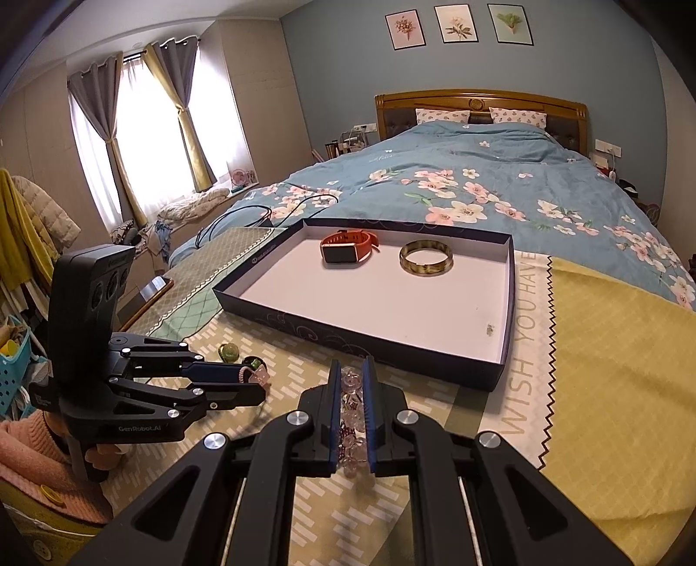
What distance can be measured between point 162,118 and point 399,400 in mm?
2893

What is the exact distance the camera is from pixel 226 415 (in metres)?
0.189

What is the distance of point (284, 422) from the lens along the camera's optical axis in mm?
77

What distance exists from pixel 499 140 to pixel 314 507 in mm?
1903

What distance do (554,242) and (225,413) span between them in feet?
1.981

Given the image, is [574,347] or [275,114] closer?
[574,347]

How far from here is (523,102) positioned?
1240 mm

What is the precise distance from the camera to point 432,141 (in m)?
1.435

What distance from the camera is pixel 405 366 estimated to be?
19.2cm

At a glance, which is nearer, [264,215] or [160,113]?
[264,215]

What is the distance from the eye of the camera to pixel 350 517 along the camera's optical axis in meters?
0.119

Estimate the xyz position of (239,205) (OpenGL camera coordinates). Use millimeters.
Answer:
(-482, 420, -1047)

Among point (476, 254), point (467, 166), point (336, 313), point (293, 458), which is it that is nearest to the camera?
point (293, 458)

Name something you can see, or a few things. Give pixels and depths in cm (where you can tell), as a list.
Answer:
- blue floral quilt (500,196): 66.0 cm
- black cable (244,217)

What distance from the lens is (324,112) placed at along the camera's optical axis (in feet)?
7.624

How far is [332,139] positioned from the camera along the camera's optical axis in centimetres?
251.5

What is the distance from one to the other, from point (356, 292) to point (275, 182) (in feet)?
8.705

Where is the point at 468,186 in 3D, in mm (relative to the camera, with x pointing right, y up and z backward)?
(357, 345, -696)
